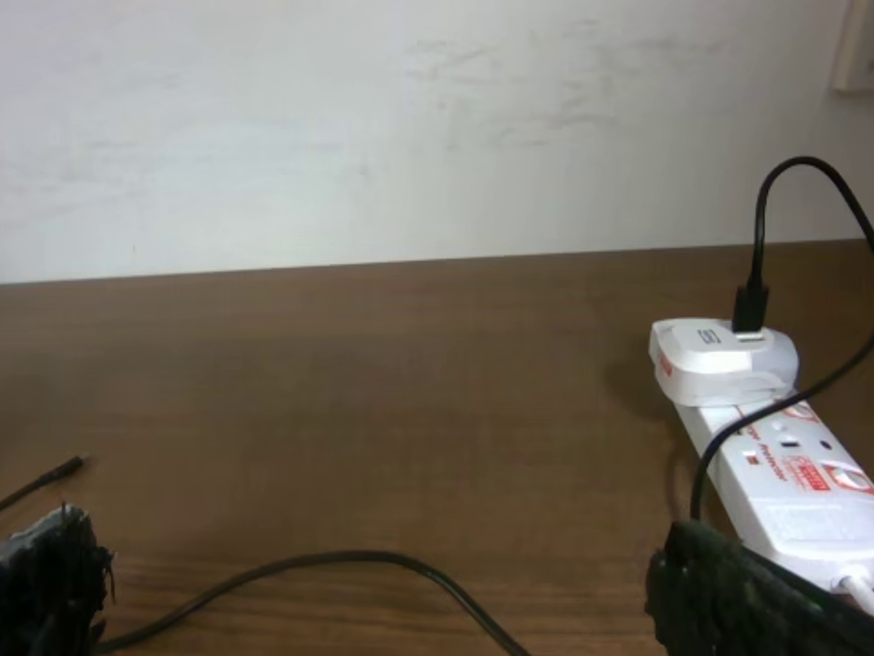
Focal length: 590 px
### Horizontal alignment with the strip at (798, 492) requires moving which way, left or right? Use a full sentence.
To line up with the strip at (798, 492), the gripper must shift right.

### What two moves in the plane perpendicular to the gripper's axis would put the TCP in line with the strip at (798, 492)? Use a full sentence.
To line the gripper up with the strip at (798, 492) in its own frame, it should move 195 millimetres right and 115 millimetres down.

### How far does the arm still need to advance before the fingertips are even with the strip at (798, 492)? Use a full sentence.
For the fingertips to be even with the strip at (798, 492), the arm must advance 148 millimetres.

